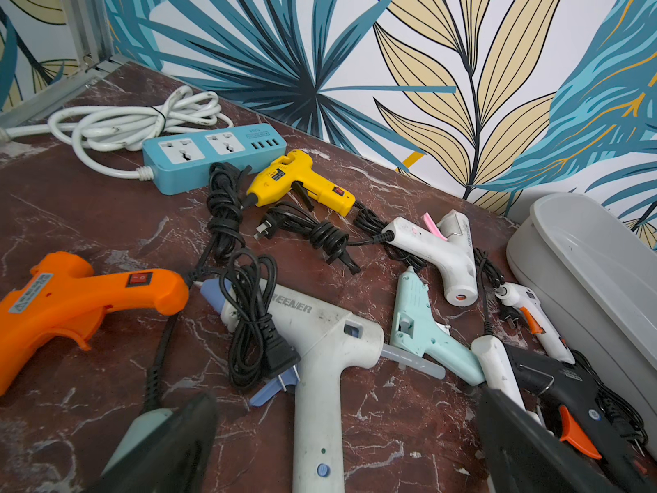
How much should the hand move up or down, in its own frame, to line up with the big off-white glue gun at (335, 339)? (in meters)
Move 0.085 meters down.
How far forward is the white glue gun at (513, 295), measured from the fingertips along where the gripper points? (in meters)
Around 0.244 meters forward.
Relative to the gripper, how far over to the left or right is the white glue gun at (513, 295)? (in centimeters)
Around 22.6 centimeters to the right.
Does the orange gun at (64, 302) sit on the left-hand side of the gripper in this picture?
Yes
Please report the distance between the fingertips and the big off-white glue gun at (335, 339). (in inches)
5.6 inches away.
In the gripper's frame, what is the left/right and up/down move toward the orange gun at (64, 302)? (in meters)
Go 0.186 meters to the left and 0.025 meters down.
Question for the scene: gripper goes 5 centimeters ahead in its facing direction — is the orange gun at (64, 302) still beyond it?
Yes
